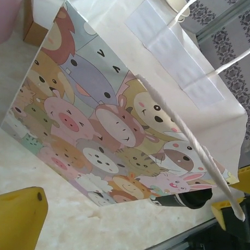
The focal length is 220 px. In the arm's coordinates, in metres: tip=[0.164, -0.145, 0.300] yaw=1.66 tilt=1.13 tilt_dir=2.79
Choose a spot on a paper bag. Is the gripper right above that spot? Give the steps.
Paper bag: pixel (115, 125)
Spot straight below the gripper: (2, 222)
Error right in the picture ≈ 0.029 m
Error up in the picture ≈ 0.079 m
Picture right, in the arm's axes = (cos(yaw), sin(yaw)) = (cos(1.66), sin(1.66)) = (-0.089, 0.996)
Picture up, in the arm's axes = (-sin(yaw), cos(yaw)) = (-0.996, -0.089)
Move = error right × picture right + error up × picture up = 0.029 × (-0.089, 0.996) + 0.079 × (-0.996, -0.089) = (-0.081, 0.022) m
Target = tip + move = (0.164, -0.145) + (-0.081, 0.022) = (0.083, -0.123) m
Distance to move = √((-0.081)² + 0.022²) = 0.084 m
Lined up (within 0.02 m)? 0.084 ≥ 0.02, so no
